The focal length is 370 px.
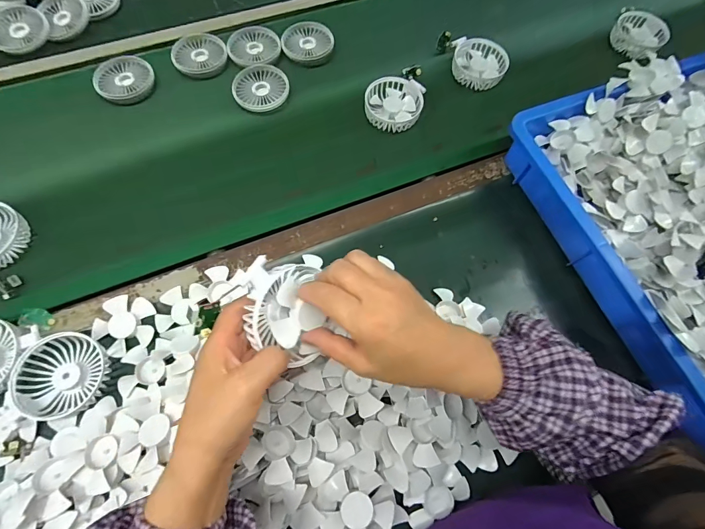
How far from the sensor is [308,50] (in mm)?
647

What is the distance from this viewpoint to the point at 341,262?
29.9 centimetres

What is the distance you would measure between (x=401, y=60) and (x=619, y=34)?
1.366 ft

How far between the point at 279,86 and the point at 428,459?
571 millimetres

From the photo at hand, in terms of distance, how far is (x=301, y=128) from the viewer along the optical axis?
0.596 metres

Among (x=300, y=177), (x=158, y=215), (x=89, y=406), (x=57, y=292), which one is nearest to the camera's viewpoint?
(x=89, y=406)

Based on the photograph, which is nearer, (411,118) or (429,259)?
(429,259)

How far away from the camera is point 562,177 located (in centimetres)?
49.4

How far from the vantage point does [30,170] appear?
0.499 m

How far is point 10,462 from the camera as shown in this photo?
38.4 centimetres

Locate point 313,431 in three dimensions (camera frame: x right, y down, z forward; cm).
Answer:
(-4.2, 17.7, 39.3)

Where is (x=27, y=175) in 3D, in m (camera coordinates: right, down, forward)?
(-0.435, -0.119, 0.497)

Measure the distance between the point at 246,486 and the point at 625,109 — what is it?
70.3 cm

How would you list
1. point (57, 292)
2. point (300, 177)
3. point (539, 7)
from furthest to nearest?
point (539, 7) → point (300, 177) → point (57, 292)

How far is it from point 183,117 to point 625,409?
25.97 inches

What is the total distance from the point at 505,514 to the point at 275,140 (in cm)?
55.7

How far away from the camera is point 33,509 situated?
0.358 meters

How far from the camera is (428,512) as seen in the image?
386 millimetres

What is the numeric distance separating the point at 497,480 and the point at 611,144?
46.6 centimetres

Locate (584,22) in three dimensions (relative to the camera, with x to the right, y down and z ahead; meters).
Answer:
(0.552, -0.575, 0.882)

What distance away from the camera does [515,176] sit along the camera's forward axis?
54.5 centimetres

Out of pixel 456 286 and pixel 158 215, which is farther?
pixel 158 215

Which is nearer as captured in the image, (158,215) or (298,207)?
(158,215)
